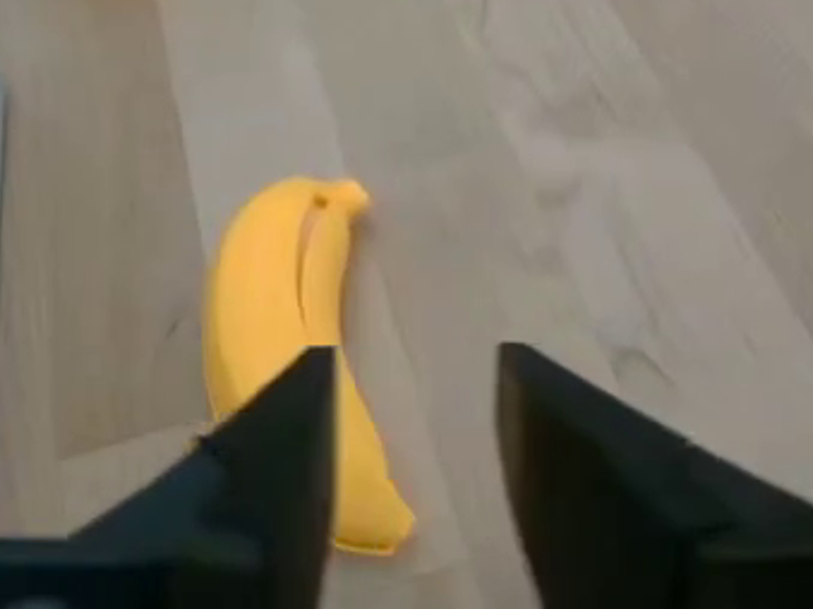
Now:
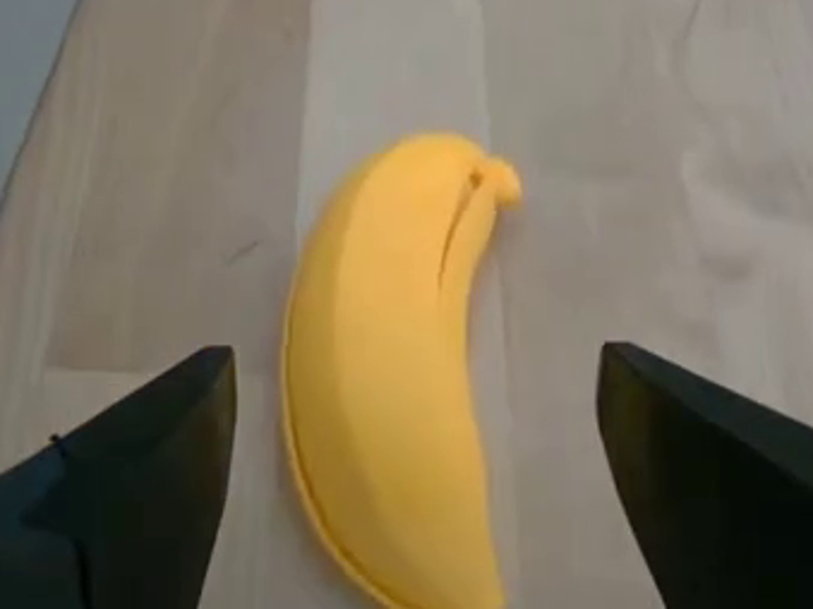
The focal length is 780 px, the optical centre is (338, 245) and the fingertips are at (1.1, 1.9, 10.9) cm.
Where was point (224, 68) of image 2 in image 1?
[123, 185]
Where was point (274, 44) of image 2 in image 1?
[156, 150]
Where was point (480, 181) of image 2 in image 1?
[326, 204]
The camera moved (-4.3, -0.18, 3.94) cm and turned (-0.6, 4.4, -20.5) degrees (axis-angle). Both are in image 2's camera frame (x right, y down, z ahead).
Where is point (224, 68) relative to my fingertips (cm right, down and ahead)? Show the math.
Same point in image 1: (123, 185)
Lens distortion: small
With the camera's turn undone = (123, 185) rotated by (0.6, -4.4, 20.5) degrees = (95, 91)
Parallax in x = 95 − 224 = -129 px
Pixels from centre = 95 − 338 = -243 px
Depth = (focal length × move right − pixels from centre × move ahead) ÷ parallax = (780 × (-4.3) − (-243) × 3.94) ÷ (-129) = (-3354 − (-957.42)) ÷ (-129) = -2396.58 ÷ (-129) = 18.6 cm
Right of the camera = (x − centre x) × depth ÷ focal length = (224 − 338) × 18.6 ÷ 780 = -2.7 cm
Down from the camera = (y − centre y) × depth ÷ focal length = (68 − 245) × 18.6 ÷ 780 = -4.2 cm
Offset = (right, down, depth) − fingertips = (-2.7, -4.2, 18.6) − (1.1, 1.9, 10.9) = (-3.8, -6.1, 7.7) cm
Between the fingers? no
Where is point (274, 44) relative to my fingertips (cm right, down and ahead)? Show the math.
Same point in image 1: (156, 150)
Lens distortion: small
With the camera's turn undone = (156, 150) rotated by (0.6, -4.4, 20.5) degrees = (140, 70)
Parallax in x = 140 − 274 = -134 px
Pixels from centre = 140 − 338 = -198 px
Depth = (focal length × move right − pixels from centre × move ahead) ÷ parallax = (780 × (-4.3) − (-198) × 3.94) ÷ (-134) = (-3354 − (-780.12)) ÷ (-134) = -2573.88 ÷ (-134) = 19.2 cm
Right of the camera = (x − centre x) × depth ÷ focal length = (274 − 338) × 19.2 ÷ 780 = -1.6 cm
Down from the camera = (y − centre y) × depth ÷ focal length = (44 − 245) × 19.2 ÷ 780 = -4.9 cm
Offset = (right, down, depth) − fingertips = (-1.6, -4.9, 19.2) − (1.1, 1.9, 10.9) = (-2.7, -6.8, 8.3) cm
Between the fingers? no
